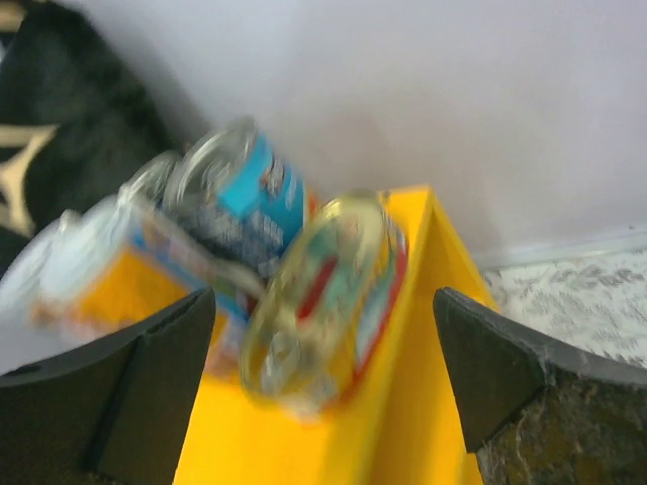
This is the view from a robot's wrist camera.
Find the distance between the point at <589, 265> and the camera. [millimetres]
541 millimetres
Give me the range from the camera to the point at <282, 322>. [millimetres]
240 millimetres
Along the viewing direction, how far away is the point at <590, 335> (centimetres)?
49.0 centimetres
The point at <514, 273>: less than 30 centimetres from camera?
no
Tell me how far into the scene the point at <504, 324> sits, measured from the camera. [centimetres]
10.4 centimetres
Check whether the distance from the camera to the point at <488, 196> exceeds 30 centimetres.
yes
